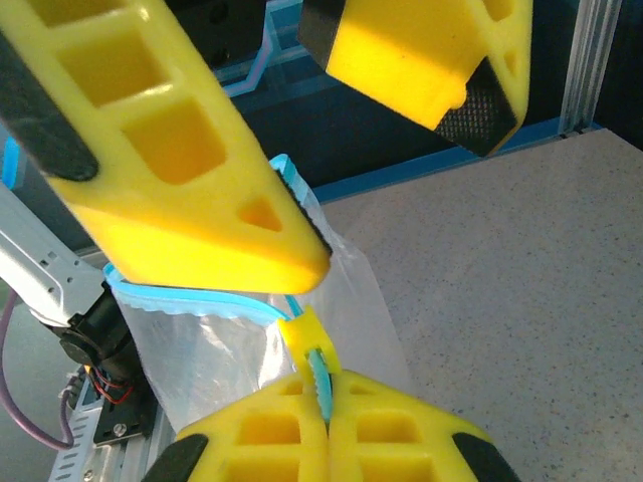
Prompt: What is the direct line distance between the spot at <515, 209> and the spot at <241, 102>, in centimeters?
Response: Roughly 45.0 centimeters.

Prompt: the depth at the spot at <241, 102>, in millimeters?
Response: Approximately 627 millimeters.

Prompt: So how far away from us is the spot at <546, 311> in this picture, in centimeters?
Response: I'd say 44.2 centimeters.

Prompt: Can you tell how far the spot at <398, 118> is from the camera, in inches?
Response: Roughly 26.8 inches from the viewpoint.

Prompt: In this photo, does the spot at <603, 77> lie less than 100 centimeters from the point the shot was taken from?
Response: Yes

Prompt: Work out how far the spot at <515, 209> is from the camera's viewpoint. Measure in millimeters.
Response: The spot at <515, 209> sits about 567 millimeters away.

